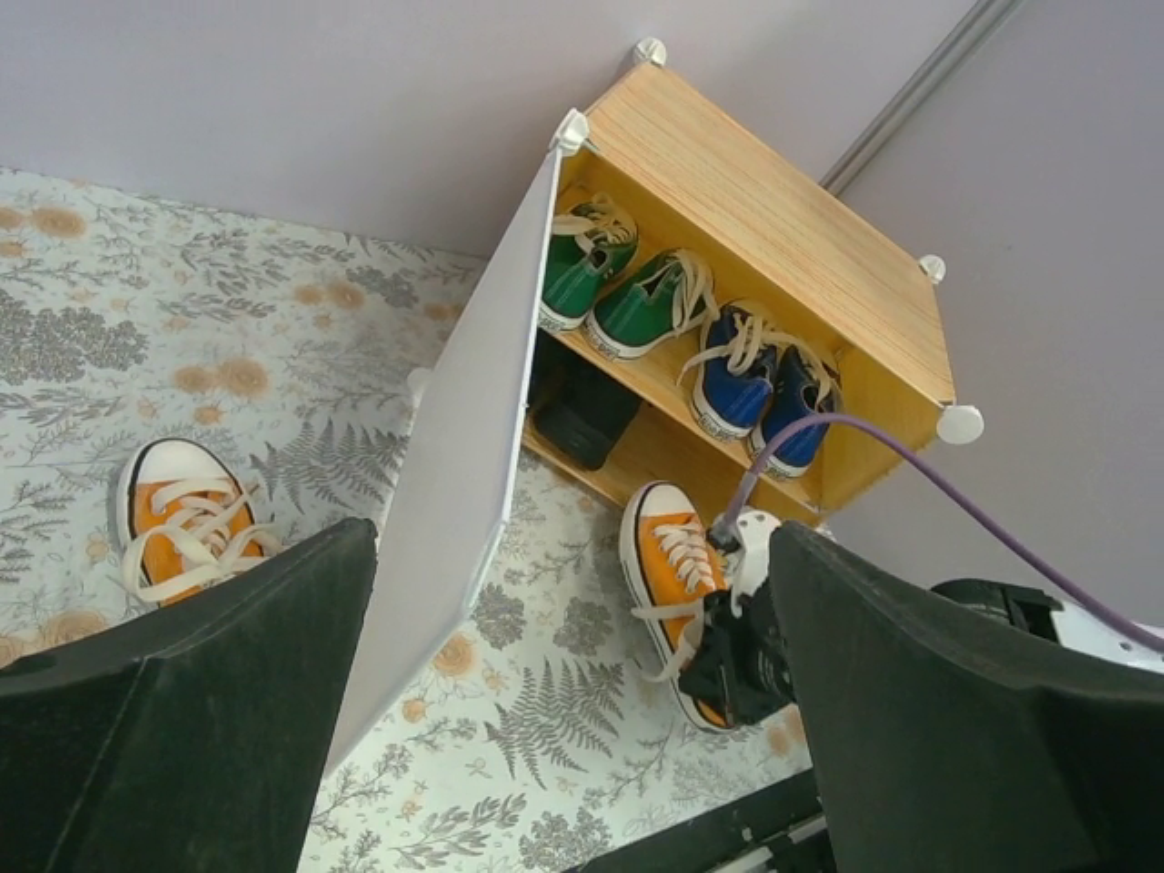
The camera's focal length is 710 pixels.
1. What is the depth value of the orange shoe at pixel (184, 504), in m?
~0.494 metres
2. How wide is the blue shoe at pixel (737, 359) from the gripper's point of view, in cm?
~8.9 centimetres
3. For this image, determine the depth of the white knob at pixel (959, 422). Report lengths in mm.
~586 millimetres
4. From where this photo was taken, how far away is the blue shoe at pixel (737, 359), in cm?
~71.2 centimetres
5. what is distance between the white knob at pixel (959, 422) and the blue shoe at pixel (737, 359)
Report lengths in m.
~0.214 metres
